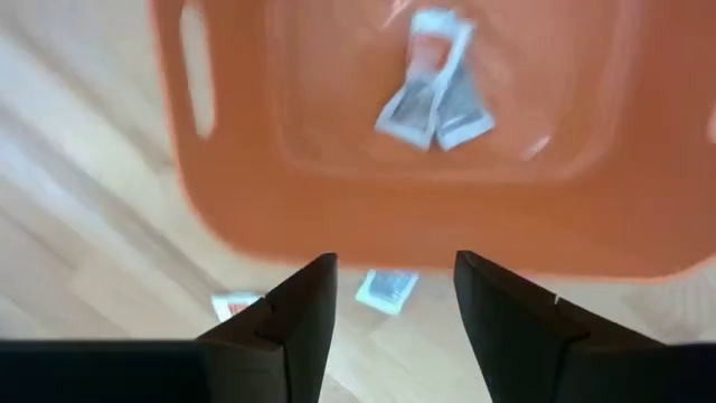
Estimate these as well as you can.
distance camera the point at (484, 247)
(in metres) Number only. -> 0.154
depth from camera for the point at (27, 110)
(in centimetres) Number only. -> 22.2
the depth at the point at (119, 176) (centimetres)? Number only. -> 23.1
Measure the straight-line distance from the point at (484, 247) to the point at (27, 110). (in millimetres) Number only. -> 278
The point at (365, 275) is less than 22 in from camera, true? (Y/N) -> Y
